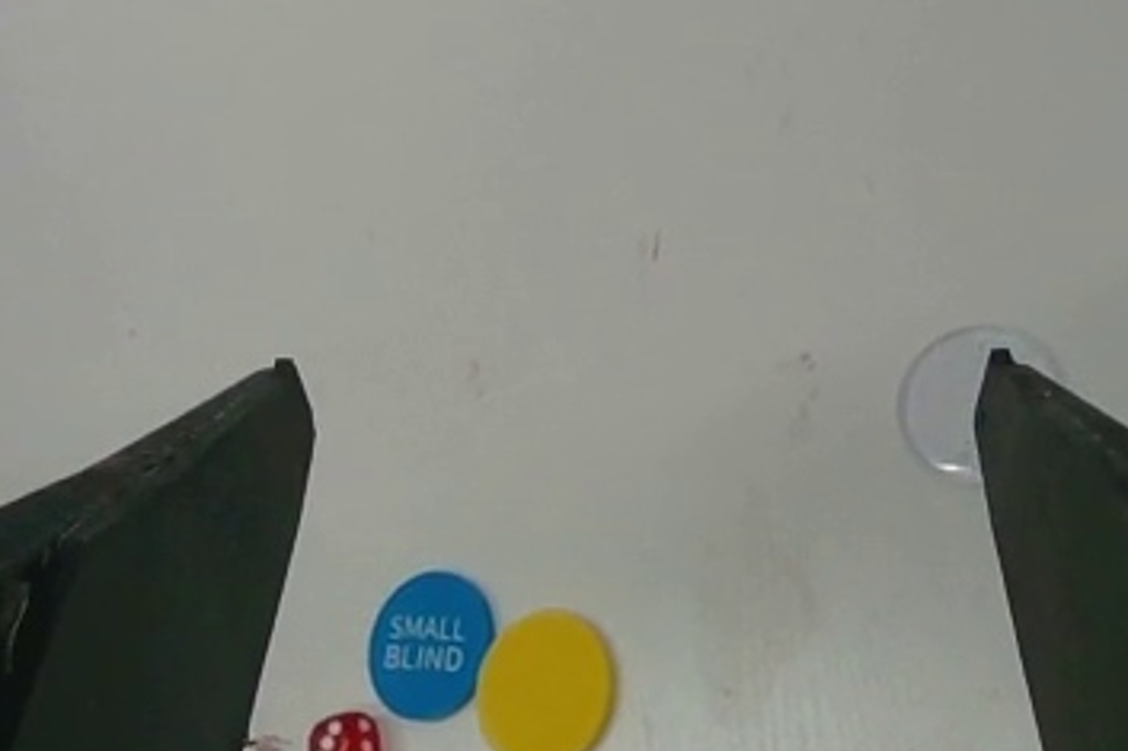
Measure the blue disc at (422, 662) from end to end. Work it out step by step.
True size ≈ 4.9 cm
Opposite edges: (403, 717), (453, 575)
Size in pixels = √((453 − 403)² + (717 − 575)²) = 151 px
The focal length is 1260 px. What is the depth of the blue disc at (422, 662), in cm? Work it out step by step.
Distance = focal length × true size / size in pixels = 1260 × 4.9 / 151 = 40.9 cm
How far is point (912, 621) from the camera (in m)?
0.368
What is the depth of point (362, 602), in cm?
45.6
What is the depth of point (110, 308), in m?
0.589
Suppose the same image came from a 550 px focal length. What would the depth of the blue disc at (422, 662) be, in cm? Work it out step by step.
Distance = focal length × true size / size in pixels = 550 × 4.9 / 151 = 17.8 cm
